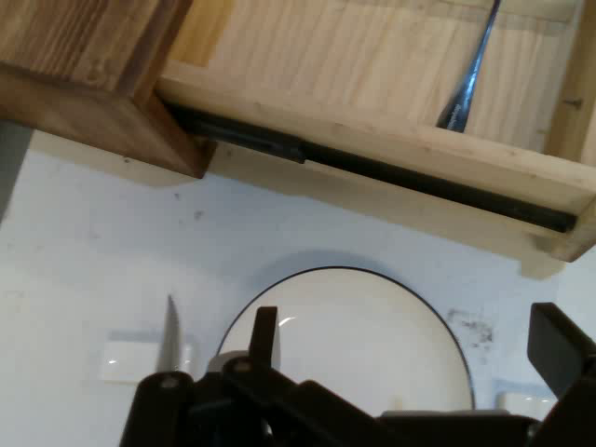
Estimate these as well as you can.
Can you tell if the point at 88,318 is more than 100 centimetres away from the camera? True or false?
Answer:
False
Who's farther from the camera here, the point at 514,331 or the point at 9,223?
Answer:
The point at 9,223
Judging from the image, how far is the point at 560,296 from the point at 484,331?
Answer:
5.9 centimetres
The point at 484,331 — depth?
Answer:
41.0 centimetres
